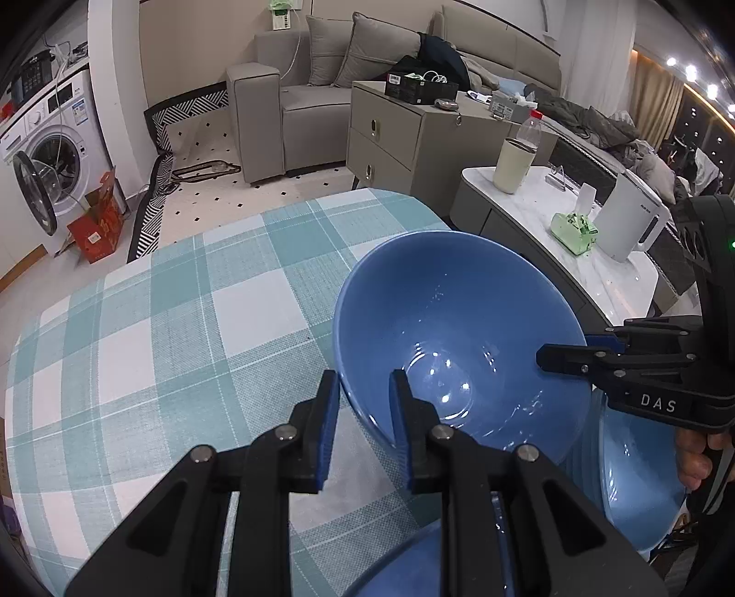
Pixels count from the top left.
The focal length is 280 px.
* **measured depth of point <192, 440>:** 6.6 inches
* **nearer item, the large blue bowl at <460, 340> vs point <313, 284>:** the large blue bowl at <460, 340>
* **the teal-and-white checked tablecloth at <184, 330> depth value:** 8.7 inches
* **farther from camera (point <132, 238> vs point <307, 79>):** point <307, 79>
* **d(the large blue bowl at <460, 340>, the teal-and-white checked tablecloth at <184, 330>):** 9.5 inches
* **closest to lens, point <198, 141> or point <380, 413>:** point <380, 413>
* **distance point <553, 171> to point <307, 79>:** 54.7 inches
